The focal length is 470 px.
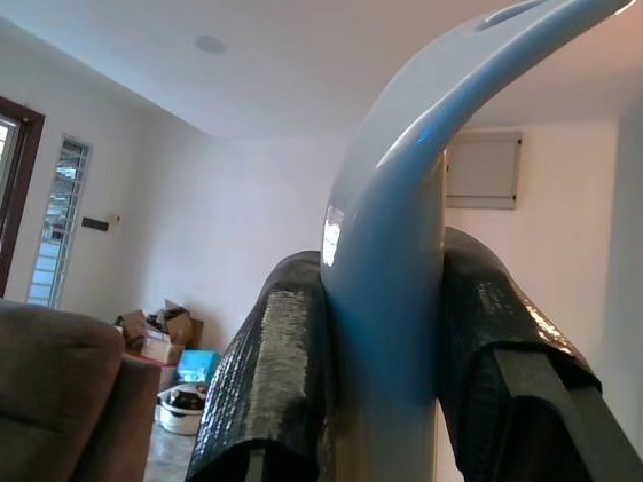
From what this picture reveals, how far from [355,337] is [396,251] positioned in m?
0.02

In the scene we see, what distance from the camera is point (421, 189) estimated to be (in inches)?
2.63

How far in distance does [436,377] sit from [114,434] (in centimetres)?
100.6

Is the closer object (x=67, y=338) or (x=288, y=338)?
(x=288, y=338)

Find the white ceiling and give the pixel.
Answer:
(240, 38)

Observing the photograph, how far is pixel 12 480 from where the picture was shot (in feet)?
2.67

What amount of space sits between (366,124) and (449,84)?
0.057 feet

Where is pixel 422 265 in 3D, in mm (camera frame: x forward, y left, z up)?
(71, -15, -4)

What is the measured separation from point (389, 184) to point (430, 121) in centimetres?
1.0

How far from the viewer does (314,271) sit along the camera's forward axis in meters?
0.08

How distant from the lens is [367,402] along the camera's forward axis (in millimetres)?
80

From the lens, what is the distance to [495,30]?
6.6 centimetres

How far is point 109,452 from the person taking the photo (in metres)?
0.90

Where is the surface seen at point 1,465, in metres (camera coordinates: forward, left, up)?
(0.810, 0.572, -0.402)

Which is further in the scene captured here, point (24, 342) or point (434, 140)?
point (24, 342)

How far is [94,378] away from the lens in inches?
33.96

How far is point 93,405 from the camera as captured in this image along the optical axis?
0.86 meters
